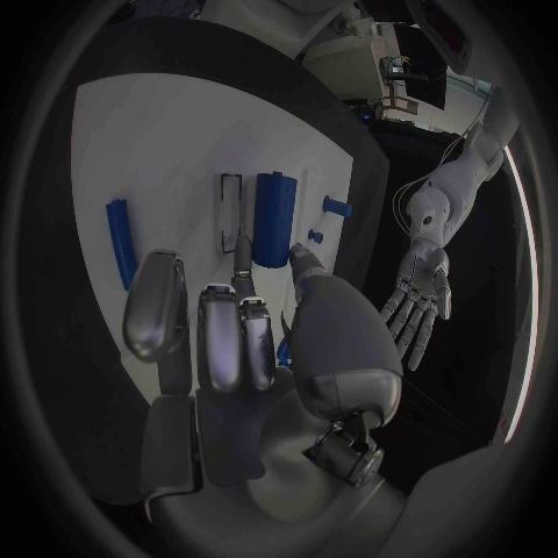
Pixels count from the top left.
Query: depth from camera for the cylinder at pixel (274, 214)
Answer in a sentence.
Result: From the lens, the cylinder at pixel (274, 214) is about 11.7cm away.
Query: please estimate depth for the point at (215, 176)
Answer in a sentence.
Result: The camera sees the point at (215, 176) at a depth of 11.2cm.
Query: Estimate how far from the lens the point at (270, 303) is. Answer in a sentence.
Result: The point at (270, 303) sits 22.2cm from the camera.
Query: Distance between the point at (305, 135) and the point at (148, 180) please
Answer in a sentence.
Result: Going straight from the point at (305, 135) to the point at (148, 180) covers 17.5cm.
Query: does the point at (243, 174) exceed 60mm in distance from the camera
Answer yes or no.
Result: Yes
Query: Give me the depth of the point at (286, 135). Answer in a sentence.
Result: The point at (286, 135) appears at a camera distance of 14.6cm.
